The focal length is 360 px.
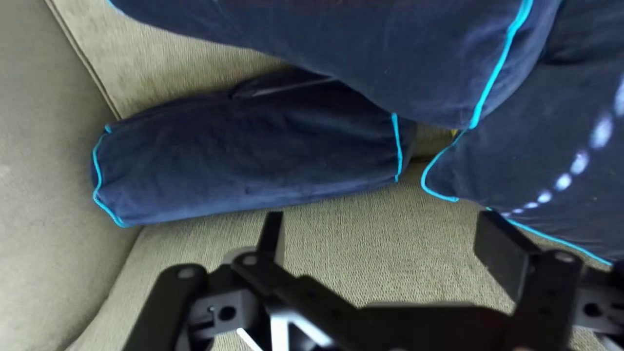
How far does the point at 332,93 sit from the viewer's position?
45.7 cm

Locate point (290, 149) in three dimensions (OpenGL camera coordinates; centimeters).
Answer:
(-3.0, 3.5, -44.8)

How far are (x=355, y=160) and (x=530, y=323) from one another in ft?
1.235

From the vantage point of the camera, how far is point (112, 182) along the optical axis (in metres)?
0.458

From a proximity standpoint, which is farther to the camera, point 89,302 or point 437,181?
point 89,302

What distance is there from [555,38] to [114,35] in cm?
52.0

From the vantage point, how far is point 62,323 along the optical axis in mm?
491

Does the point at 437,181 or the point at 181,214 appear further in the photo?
the point at 181,214

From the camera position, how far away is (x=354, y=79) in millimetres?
305

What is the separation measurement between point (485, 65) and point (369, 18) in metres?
0.091

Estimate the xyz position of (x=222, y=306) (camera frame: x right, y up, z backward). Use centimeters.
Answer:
(-2.9, -4.0, -11.1)

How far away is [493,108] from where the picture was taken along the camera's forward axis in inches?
11.79

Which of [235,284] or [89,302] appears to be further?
[89,302]

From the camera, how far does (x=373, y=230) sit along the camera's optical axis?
0.465 meters

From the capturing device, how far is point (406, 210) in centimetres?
48.0

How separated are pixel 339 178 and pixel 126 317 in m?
0.333

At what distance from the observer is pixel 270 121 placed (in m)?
0.449

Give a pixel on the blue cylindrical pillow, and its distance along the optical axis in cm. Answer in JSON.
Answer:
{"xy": [244, 151], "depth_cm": 44.8}
